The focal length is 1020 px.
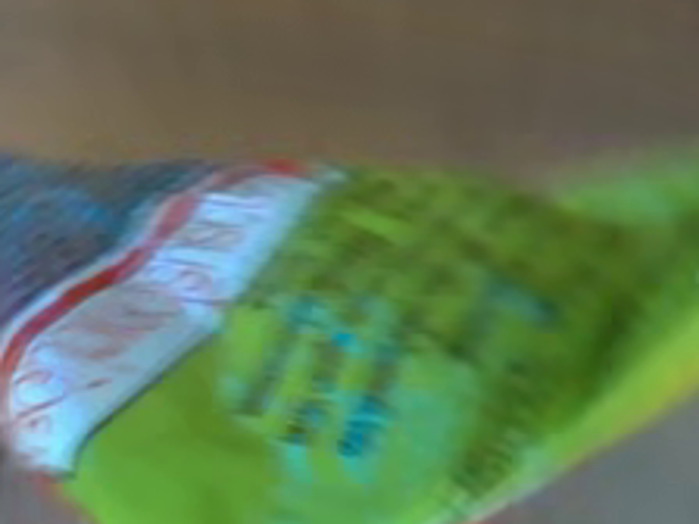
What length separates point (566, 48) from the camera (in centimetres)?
27.6

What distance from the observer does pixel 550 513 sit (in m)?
0.280

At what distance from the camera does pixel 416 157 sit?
26.8 centimetres

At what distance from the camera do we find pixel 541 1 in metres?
0.274

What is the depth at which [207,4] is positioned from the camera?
0.255 meters

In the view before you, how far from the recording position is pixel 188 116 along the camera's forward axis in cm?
25.5

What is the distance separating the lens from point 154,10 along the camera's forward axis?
253 millimetres

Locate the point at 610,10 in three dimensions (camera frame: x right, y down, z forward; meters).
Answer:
(0.066, -0.065, 0.278)

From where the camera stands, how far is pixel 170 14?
253 millimetres

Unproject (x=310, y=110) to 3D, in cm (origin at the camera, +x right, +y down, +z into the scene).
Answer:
(-1.1, -3.9, 26.2)

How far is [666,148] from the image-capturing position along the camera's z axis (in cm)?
28.3

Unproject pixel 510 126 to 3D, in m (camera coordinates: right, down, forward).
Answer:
(0.040, -0.035, 0.273)
